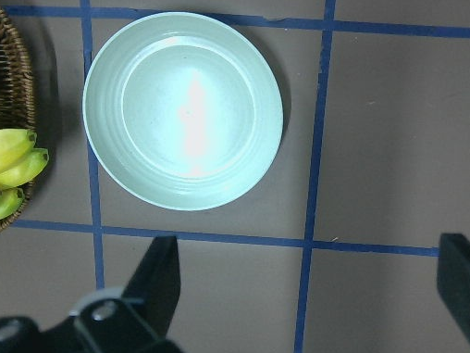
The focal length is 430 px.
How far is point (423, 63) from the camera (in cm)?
42.6
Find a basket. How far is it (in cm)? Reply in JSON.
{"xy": [14, 56], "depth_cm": 42.2}
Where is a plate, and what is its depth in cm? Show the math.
Location: (184, 110)
Edge pixels: (82, 111), (283, 111)
Apparent size = 283 − 82 = 201 px
Real size ≈ 19.6 cm
Depth = focal length × real size / apparent size = 430 × 19.6 / 201 = 41.9 cm
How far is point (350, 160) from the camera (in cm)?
45.5
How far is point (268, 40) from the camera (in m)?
0.425
